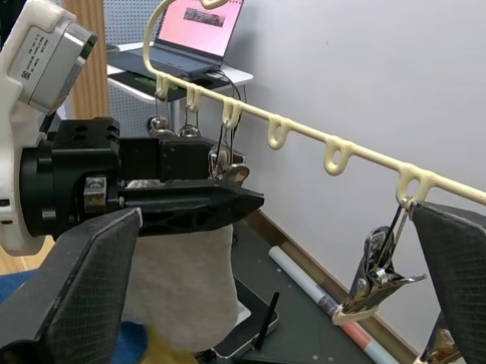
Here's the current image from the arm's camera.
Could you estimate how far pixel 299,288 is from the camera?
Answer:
I'd estimate 120.7 cm.
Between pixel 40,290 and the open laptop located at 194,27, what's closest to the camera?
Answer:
Going with pixel 40,290.
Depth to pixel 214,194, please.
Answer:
That's 19.0 cm.
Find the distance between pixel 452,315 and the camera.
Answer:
About 8.7 cm.
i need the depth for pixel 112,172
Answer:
Approximately 17.6 cm.
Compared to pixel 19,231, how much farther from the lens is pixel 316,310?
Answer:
Something like 97.2 cm.
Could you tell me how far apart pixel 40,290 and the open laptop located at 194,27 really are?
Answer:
Estimated: 129.7 cm.
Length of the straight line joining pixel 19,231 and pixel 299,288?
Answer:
About 111.3 cm.
